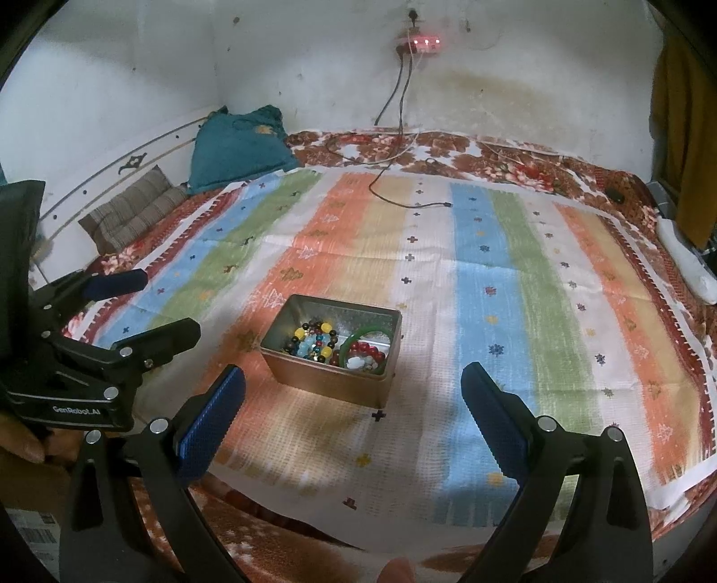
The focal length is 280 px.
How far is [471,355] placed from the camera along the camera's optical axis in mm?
330

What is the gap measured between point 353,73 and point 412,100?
26.9 centimetres

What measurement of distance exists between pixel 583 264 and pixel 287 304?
0.596 meters

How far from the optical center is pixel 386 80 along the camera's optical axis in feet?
2.799

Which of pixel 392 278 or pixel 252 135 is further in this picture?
pixel 252 135

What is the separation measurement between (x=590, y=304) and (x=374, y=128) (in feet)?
3.364

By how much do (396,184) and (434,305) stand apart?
0.448 m

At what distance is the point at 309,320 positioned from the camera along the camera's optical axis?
0.368 metres

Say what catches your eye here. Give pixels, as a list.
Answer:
- bracelets (314, 343)

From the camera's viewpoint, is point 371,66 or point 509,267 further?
point 371,66

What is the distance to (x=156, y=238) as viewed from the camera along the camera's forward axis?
2.018 feet

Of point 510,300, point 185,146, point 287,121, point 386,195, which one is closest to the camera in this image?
point 510,300

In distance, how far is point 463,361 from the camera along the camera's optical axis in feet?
1.064

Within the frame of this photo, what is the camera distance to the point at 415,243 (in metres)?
0.512

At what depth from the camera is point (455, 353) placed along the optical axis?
0.333 m

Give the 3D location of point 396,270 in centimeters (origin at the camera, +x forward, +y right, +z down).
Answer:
(46.2, 6.5, -3.9)

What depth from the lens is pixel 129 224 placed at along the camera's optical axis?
621mm

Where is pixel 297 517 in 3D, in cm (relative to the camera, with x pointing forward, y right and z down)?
(18.5, -5.4, 20.3)
